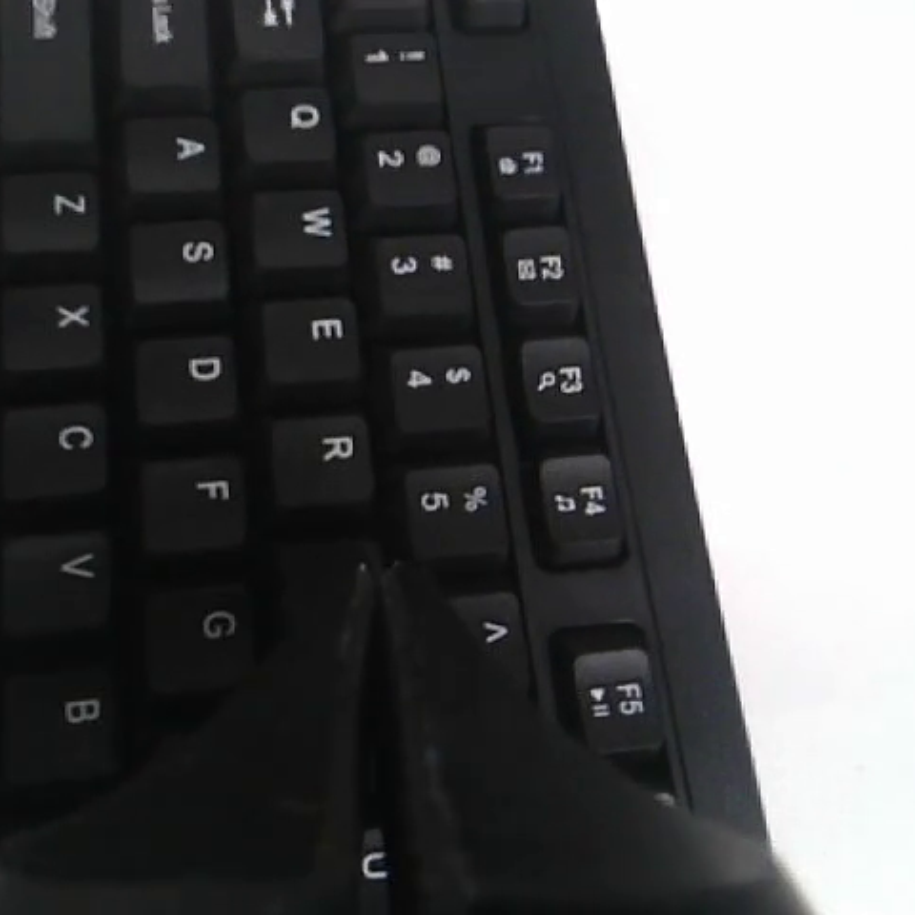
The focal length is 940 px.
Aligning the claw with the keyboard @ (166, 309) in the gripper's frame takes 3.1cm left and 3.9cm up.
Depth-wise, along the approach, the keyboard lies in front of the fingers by 3.9cm.
